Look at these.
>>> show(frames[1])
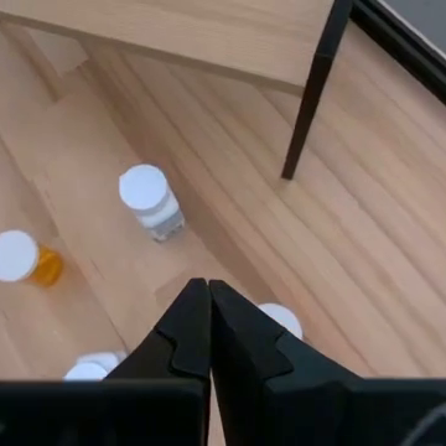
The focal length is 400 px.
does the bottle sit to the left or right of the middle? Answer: left
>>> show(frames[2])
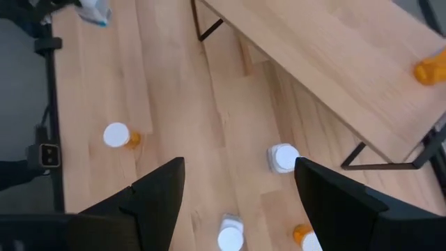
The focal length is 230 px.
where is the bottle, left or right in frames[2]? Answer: left
